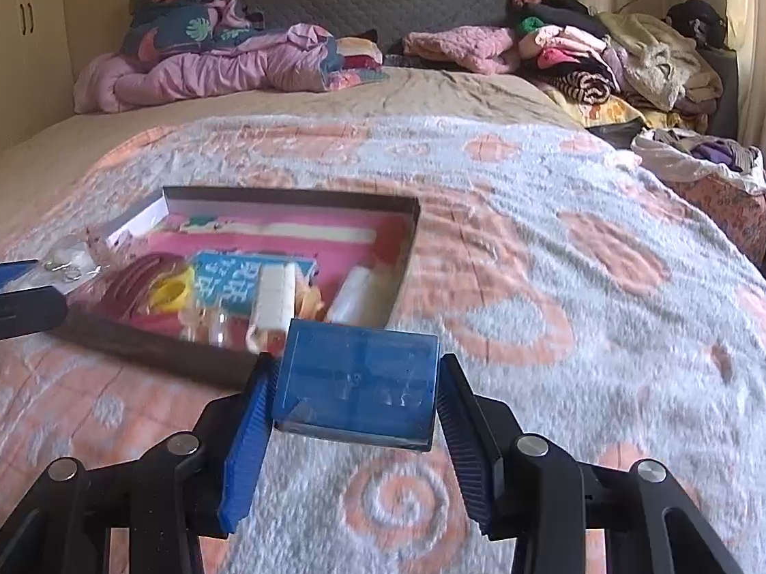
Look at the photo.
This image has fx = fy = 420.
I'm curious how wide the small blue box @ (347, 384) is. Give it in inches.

approx. 1.6 in

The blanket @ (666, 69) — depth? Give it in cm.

approx. 113.9 cm

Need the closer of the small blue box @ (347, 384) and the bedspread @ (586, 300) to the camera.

the small blue box

